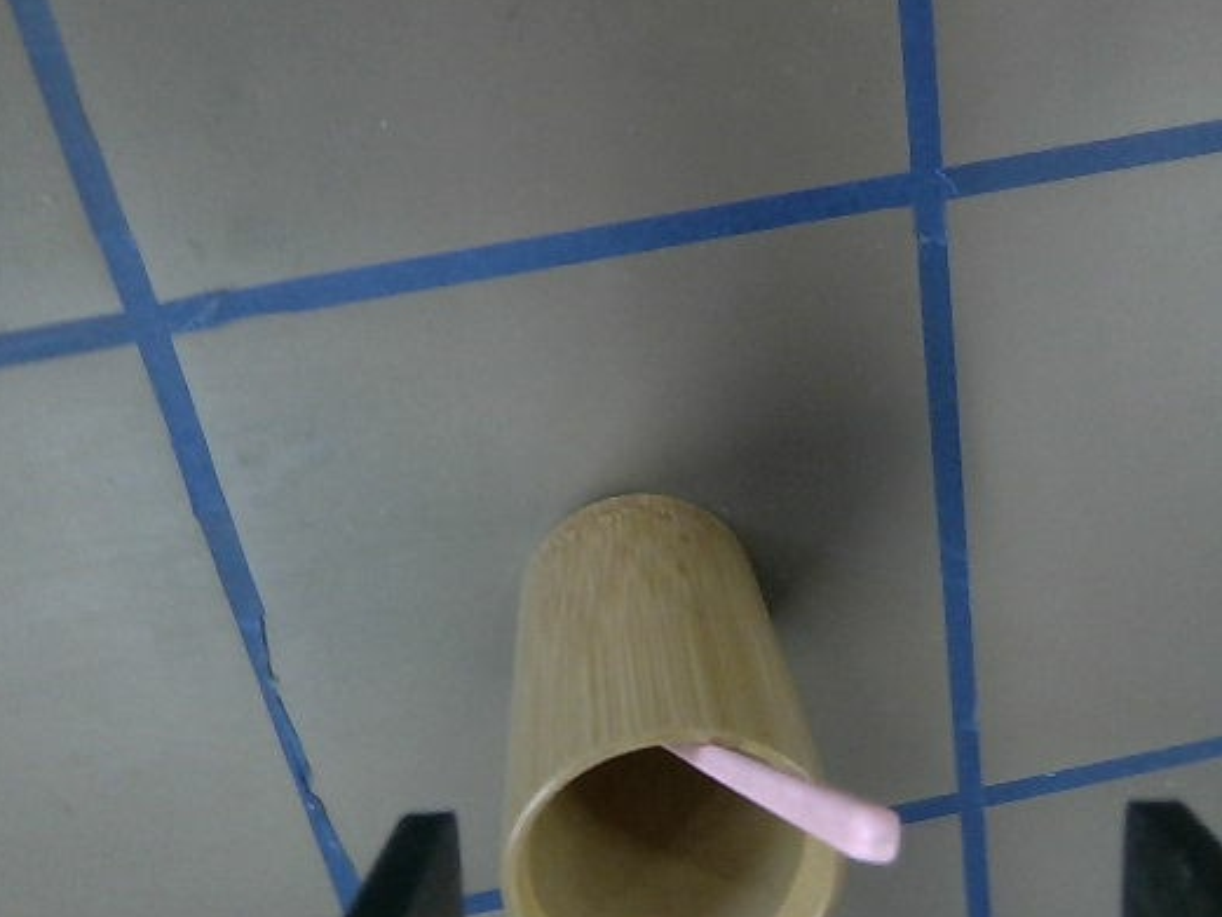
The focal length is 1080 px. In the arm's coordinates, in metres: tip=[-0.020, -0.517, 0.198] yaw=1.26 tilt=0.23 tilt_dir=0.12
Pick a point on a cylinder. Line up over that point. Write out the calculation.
Cylinder: pixel (648, 882)
Going straight down, the gripper lands at: (681, 436)
Error right in the image ~ -0.018 m
Error up in the image ~ -0.104 m
Image right, in the arm's axes = (cos(yaw), sin(yaw)) = (cos(1.26), sin(1.26)) = (0.306, 0.952)
Image up, in the arm's axes = (-sin(yaw), cos(yaw)) = (-0.952, 0.306)
Move = error right * image right + error up * image up = -0.018 * (0.306, 0.952) + (-0.104) * (-0.952, 0.306) = (0.093, -0.049) m
Target = tip + move = (-0.020, -0.517) + (0.093, -0.049) = (0.073, -0.566) m
Distance to move = sqrt(0.093**2 + (-0.049)**2) = 0.105 m
Already lined up (within 0.02 m)? 0.105 >= 0.02, so no
